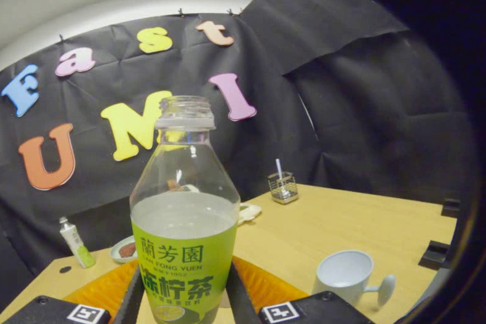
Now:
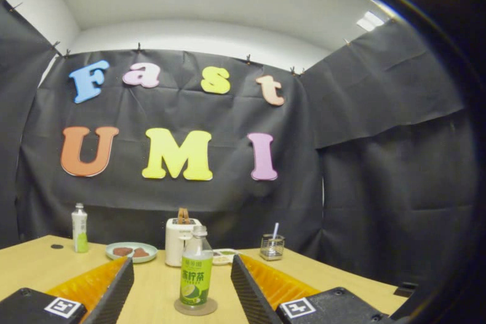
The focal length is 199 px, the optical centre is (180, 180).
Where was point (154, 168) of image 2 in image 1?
[124, 147]
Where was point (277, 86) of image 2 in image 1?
[220, 28]
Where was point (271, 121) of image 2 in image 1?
[228, 60]
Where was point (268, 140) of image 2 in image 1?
[232, 79]
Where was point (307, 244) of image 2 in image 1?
[314, 171]
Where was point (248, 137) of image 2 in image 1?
[211, 81]
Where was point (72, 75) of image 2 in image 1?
[5, 92]
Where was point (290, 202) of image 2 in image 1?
[279, 133]
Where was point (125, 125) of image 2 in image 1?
[77, 116]
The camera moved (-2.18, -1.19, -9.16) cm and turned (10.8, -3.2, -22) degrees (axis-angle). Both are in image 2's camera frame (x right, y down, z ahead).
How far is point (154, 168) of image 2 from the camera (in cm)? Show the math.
In image 1: (124, 147)
Lens distortion: too large to triangulate
Depth ≈ 90.6 cm
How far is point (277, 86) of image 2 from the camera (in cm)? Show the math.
In image 1: (220, 28)
Lens distortion: too large to triangulate
Depth ≈ 101.0 cm
